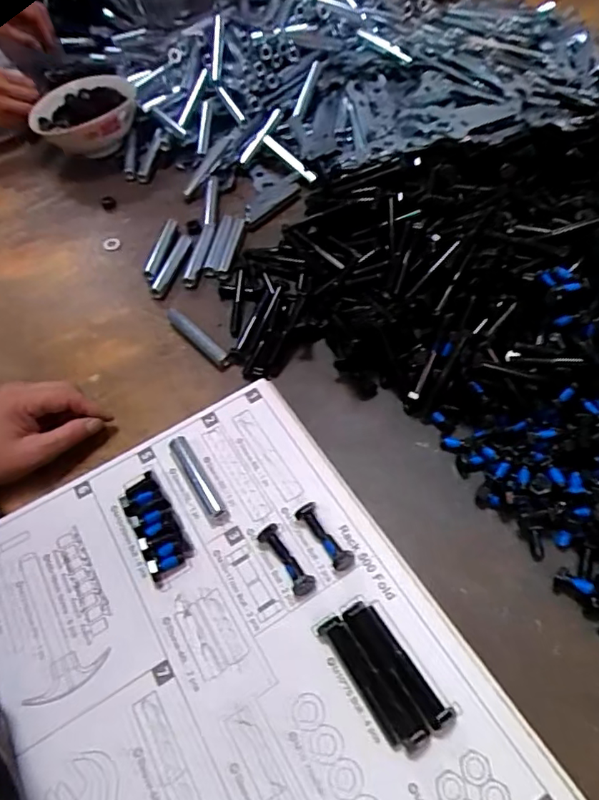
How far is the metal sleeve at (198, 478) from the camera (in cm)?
41.7
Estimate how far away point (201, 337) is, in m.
0.530
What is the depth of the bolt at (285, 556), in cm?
38.1
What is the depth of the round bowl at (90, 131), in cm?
68.8
